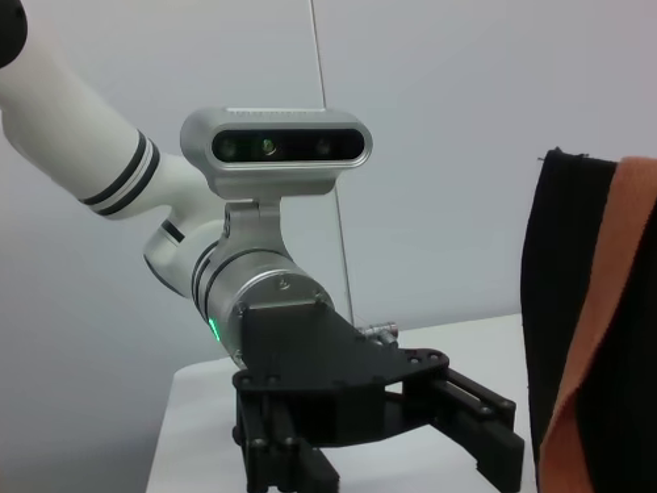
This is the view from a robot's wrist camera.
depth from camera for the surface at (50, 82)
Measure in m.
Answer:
The depth is 0.486 m.
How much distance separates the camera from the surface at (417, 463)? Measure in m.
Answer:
It's roughly 0.580 m from the lens.
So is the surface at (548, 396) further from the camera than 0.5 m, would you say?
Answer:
Nope.
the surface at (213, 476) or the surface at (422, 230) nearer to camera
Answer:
It's the surface at (213, 476).
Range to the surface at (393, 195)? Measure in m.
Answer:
Maybe 0.846 m.
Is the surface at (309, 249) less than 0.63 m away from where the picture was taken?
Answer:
Nope.
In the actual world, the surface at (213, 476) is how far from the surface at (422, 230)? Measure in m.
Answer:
About 0.372 m, straight-line.
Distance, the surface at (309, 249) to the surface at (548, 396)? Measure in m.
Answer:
Roughly 0.516 m.
